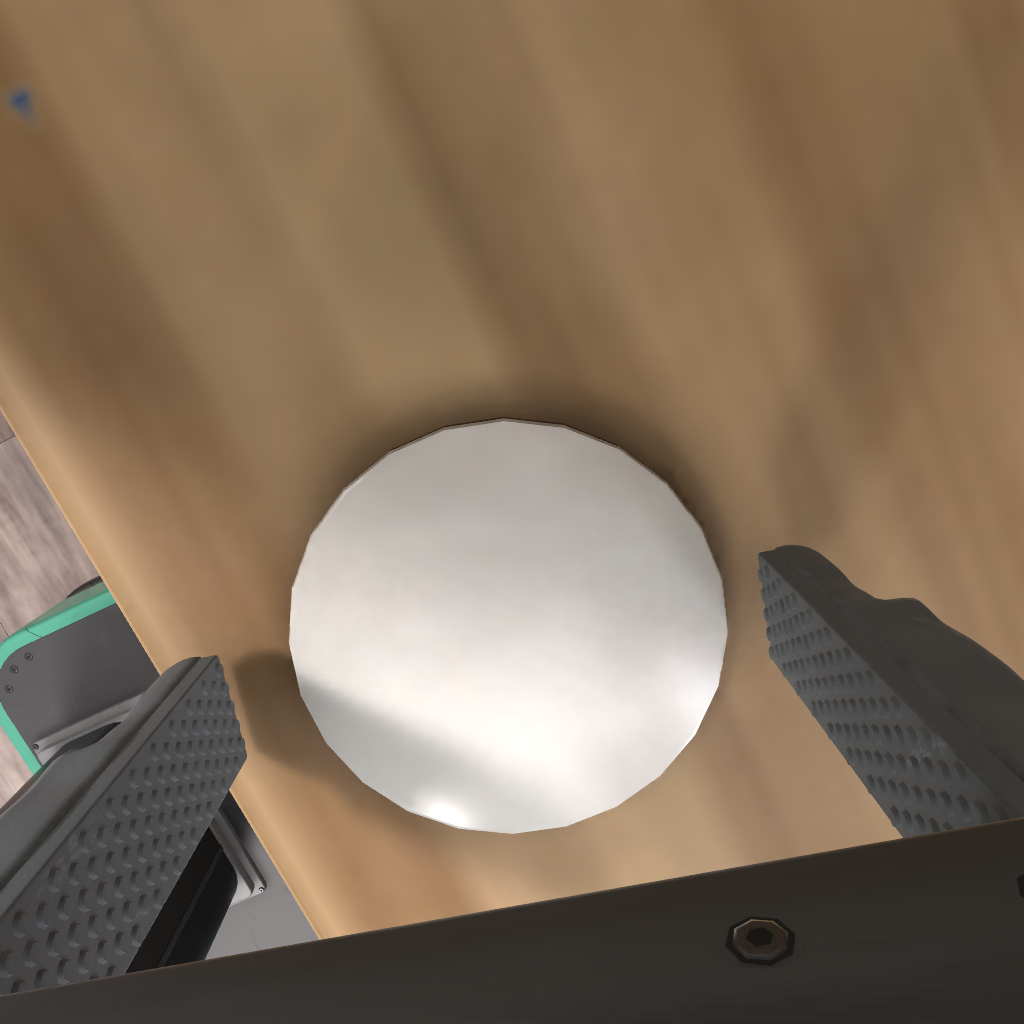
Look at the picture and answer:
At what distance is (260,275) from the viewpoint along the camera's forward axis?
0.18 meters

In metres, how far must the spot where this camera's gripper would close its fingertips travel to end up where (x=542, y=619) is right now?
0.01

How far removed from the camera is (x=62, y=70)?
0.17 metres

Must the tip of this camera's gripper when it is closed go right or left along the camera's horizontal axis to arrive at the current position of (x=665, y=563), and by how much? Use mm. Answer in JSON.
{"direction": "right", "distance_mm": 35}

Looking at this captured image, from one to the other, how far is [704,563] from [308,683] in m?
0.09

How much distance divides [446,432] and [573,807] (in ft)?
0.29

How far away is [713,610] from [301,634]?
0.09 meters

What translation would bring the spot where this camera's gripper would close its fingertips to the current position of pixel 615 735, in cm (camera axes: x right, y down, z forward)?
(2.6, 1.9, 1.1)

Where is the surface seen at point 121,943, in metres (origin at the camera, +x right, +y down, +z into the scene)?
(-0.056, 0.061, 0.127)

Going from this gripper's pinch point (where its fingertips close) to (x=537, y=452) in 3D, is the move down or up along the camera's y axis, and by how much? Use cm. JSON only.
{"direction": "up", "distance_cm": 4.2}

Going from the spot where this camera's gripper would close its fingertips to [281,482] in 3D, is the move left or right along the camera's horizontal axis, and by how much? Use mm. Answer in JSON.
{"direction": "left", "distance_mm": 45}

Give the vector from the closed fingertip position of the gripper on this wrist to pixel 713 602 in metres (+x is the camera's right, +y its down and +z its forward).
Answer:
(0.046, -0.011, 0.005)

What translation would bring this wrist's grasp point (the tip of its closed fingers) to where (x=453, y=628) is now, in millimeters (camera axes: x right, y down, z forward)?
(-9, -5, 5)

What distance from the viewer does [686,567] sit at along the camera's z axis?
0.610 feet

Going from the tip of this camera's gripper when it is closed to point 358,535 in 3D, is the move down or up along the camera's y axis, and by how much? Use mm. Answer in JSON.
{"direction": "up", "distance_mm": 25}

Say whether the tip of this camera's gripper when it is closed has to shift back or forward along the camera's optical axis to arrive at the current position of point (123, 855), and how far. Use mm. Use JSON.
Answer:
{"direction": "back", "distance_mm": 51}

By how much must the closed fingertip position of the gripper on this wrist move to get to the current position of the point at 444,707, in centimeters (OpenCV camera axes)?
(-1.1, 1.3, 1.0)

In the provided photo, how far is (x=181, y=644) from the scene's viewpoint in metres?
0.20

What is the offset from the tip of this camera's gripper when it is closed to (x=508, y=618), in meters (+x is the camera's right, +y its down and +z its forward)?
(0.003, -0.007, 0.005)

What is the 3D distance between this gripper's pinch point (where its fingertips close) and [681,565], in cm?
4.3
